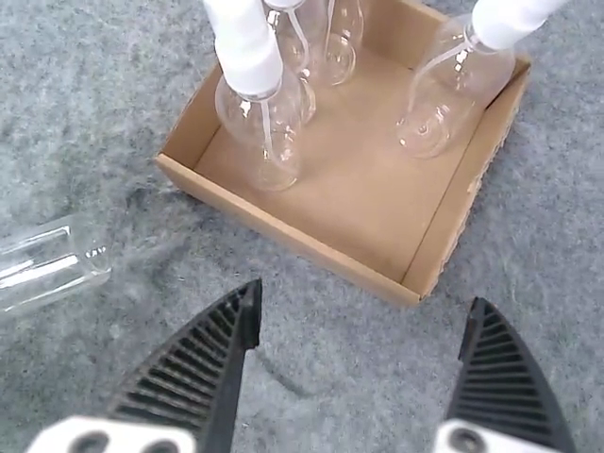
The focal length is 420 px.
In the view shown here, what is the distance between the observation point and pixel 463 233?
27.2 centimetres

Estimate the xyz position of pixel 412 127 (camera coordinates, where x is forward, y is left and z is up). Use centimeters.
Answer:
(28.0, -6.6, 6.5)

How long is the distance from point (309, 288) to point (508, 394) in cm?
18.0

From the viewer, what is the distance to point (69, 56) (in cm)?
29.1

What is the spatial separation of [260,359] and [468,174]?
0.534 ft

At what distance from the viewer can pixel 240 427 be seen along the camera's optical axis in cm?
24.1

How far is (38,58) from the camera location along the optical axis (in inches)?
11.38

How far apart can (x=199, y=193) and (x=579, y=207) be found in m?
0.243

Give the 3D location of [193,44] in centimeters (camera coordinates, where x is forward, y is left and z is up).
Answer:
(29.8, 8.2, 12.7)

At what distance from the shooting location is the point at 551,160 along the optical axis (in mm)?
288

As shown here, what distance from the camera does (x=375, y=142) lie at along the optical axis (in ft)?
0.929

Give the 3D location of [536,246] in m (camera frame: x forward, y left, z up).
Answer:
(0.272, -0.143, -0.012)

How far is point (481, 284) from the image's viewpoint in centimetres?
26.5

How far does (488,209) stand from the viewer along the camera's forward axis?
277mm

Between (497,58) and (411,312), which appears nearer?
(497,58)

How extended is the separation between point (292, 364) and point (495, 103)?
208 mm

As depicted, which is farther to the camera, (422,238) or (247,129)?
(422,238)

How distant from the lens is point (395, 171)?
0.915ft

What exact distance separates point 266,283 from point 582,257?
20.1 cm

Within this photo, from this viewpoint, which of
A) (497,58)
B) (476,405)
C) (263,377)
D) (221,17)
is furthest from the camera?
(263,377)

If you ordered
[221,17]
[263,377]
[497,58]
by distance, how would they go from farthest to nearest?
[263,377]
[497,58]
[221,17]

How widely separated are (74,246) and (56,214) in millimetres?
24

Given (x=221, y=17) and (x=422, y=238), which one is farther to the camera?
(x=422, y=238)
